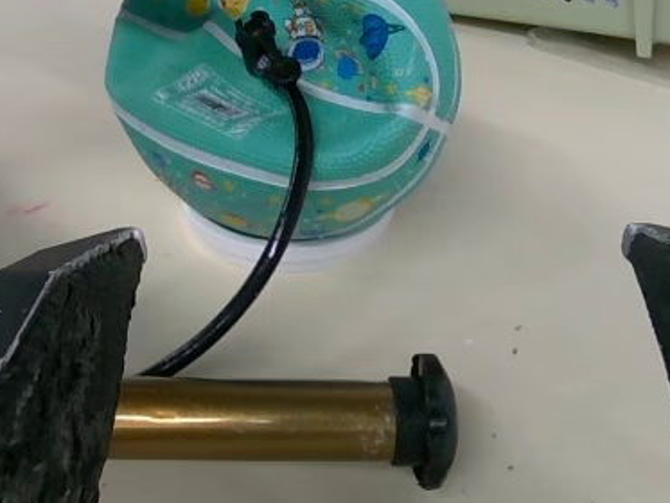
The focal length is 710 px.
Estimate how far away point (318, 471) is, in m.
0.257
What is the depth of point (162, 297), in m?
0.332
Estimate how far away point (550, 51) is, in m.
0.584
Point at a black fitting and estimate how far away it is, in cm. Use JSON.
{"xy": [423, 397], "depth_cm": 24.9}
